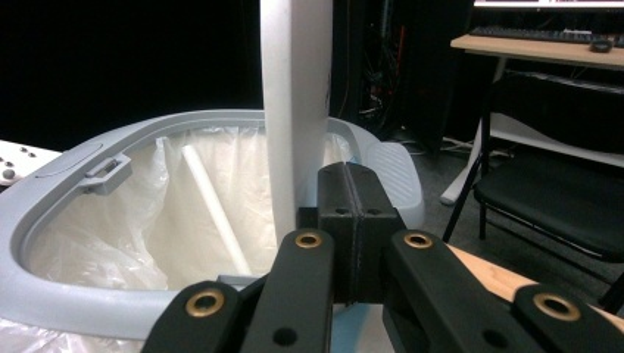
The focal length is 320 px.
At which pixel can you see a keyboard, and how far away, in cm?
(532, 34), 134.1 cm

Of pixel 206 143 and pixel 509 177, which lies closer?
pixel 206 143

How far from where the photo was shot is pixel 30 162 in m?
0.250

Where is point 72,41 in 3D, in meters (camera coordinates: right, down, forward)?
(-0.721, -0.406, 0.959)

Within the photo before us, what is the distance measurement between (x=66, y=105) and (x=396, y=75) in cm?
179.6

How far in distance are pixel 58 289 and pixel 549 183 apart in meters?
1.129

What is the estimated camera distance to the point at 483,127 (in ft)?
2.897

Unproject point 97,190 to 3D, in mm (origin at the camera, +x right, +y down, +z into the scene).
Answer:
(-124, 8, 185)

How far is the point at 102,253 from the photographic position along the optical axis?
0.192 meters

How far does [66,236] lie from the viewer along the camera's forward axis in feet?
0.568

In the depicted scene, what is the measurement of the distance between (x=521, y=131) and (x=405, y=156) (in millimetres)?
1789

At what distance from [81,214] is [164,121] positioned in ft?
0.313

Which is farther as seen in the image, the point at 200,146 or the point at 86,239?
the point at 200,146

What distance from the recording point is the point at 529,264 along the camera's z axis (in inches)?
47.96

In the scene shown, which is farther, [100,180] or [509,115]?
[509,115]

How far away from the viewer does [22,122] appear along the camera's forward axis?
92.5 centimetres

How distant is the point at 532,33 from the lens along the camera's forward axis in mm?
1364

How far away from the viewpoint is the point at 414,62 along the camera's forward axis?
1906 millimetres
